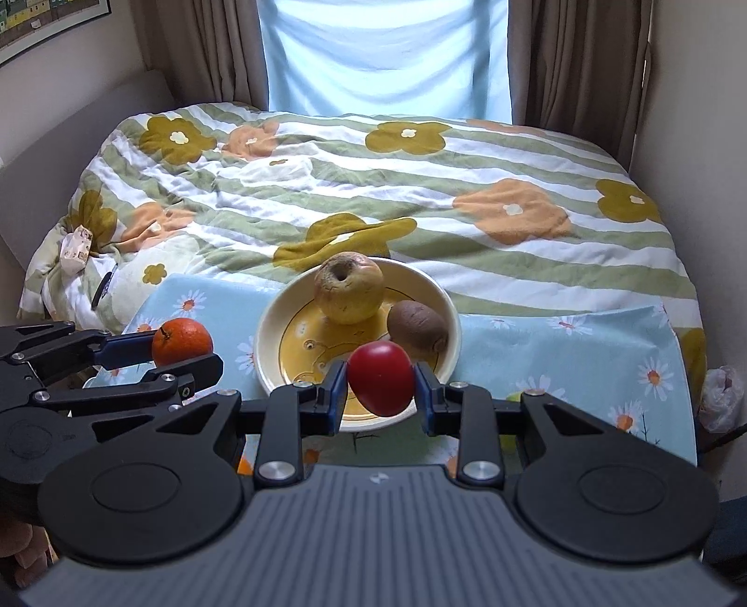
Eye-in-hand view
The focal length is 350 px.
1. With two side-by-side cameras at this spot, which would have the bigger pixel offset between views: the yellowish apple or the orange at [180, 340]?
The orange
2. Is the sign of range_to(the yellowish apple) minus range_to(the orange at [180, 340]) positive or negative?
Positive
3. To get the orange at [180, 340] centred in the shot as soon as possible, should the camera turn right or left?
Left
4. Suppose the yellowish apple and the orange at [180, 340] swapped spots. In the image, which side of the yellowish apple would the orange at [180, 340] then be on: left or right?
Right
